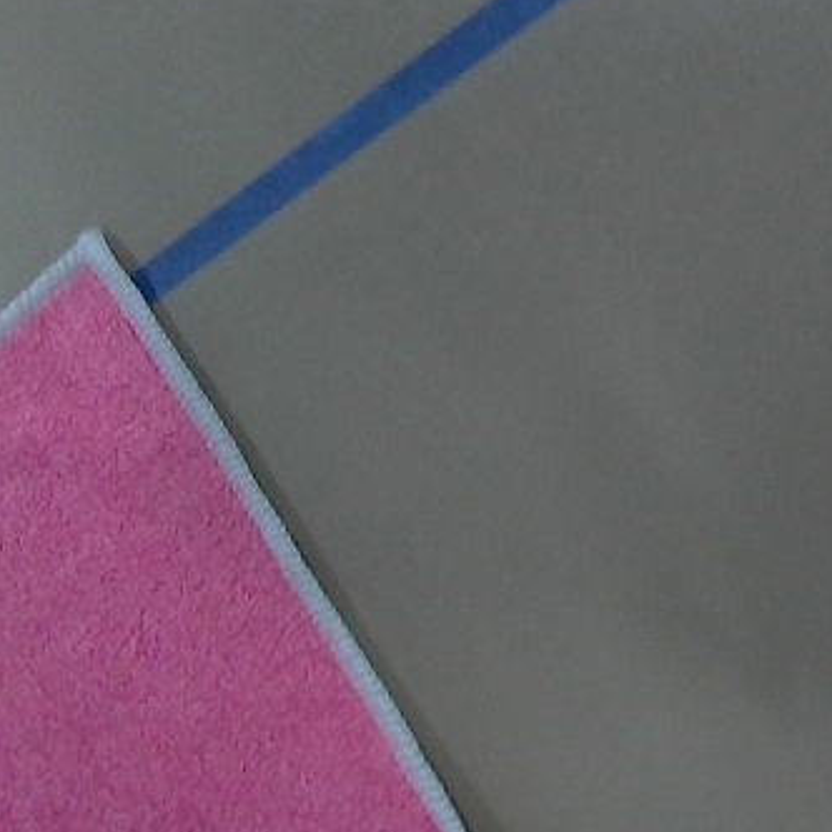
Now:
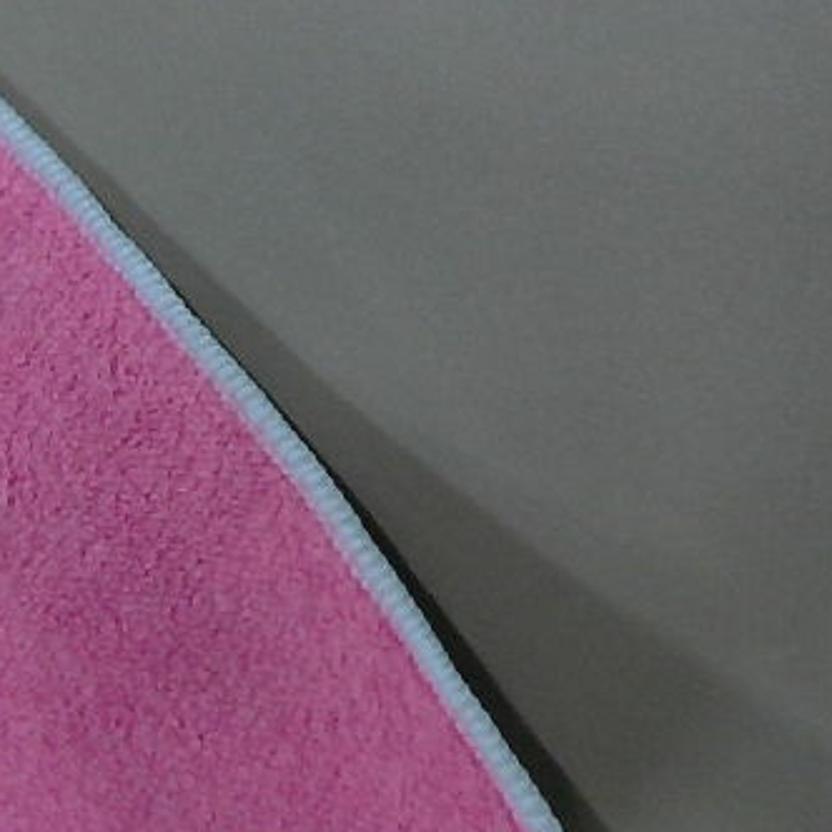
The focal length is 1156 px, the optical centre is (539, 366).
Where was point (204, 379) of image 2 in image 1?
[307, 615]
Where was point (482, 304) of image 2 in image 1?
[511, 621]
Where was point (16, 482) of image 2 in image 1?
[143, 642]
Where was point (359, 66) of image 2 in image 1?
[456, 430]
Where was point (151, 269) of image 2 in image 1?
[275, 523]
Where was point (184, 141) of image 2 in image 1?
[317, 439]
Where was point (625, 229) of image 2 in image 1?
[620, 602]
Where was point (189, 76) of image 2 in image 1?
[330, 394]
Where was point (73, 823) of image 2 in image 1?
out of view
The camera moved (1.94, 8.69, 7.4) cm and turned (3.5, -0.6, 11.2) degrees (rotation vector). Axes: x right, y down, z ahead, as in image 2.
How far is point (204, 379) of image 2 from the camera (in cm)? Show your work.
Same point in image 1: (307, 615)
Lens distortion: small
Corrected for the turn = (307, 615) rotated by (-3.5, 0.6, -11.2) degrees = (376, 729)
Parallax in y = 729 - 379 = 350 px
Pixels from centre = 729 - 366 = 363 px
Depth = (focal length × move down - pixels from centre × move ahead) / parallax = (1156 × 8.69 - 363 × 7.4) / 350 = (10045.64 - 2686.2) / 350 = 7359.44 / 350 = 21.0 cm
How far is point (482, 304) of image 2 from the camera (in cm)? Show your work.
Same point in image 1: (511, 621)
Lens distortion: small
Corrected for the turn = (511, 621) rotated by (-3.5, 0.6, -11.2) degrees = (580, 695)
Parallax in y = 695 - 304 = 391 px
Pixels from centre = 695 - 366 = 329 px
Depth = (focal length × move down - pixels from centre × move ahead) / parallax = (1156 × 8.69 - 329 × 7.4) / 391 = (10045.64 - 2434.6) / 391 = 7611.04 / 391 = 19.5 cm
